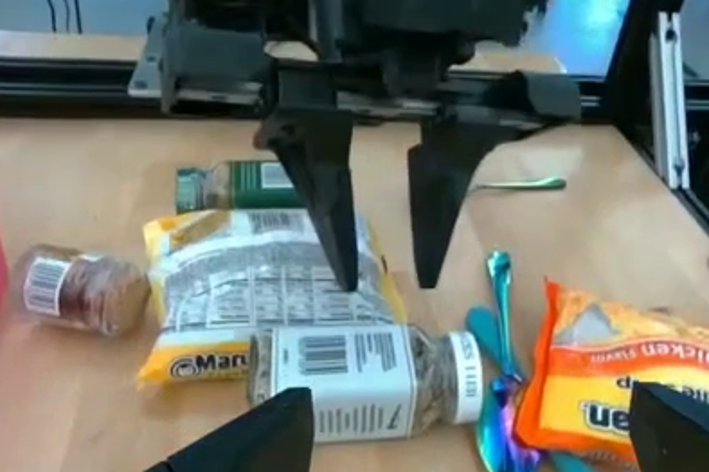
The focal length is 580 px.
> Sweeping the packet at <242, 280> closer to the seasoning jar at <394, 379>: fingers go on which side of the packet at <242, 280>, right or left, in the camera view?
left
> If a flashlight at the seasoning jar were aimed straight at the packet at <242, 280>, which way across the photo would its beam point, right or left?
left
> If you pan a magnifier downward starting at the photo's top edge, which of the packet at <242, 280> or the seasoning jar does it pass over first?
the packet
